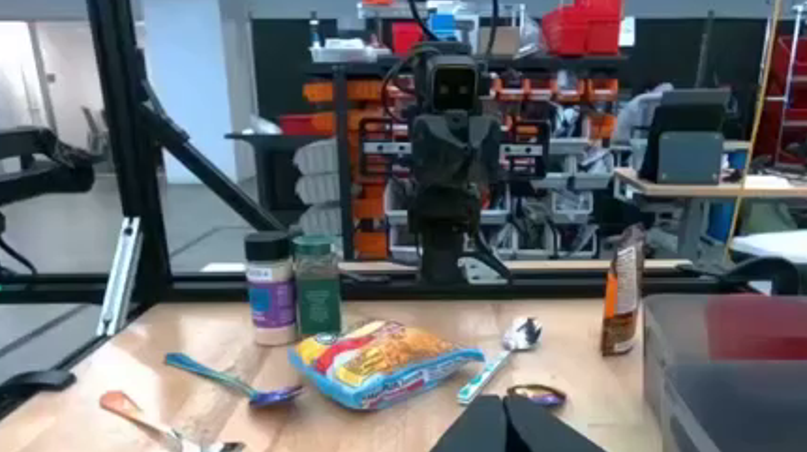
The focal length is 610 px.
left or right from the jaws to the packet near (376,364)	Left.
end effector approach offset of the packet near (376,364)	13.9 inches.
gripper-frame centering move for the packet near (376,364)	Left by 2.5 inches, down by 6.1 inches.
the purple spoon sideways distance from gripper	Left by 6.1 inches.
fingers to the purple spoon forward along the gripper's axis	13.4 inches.
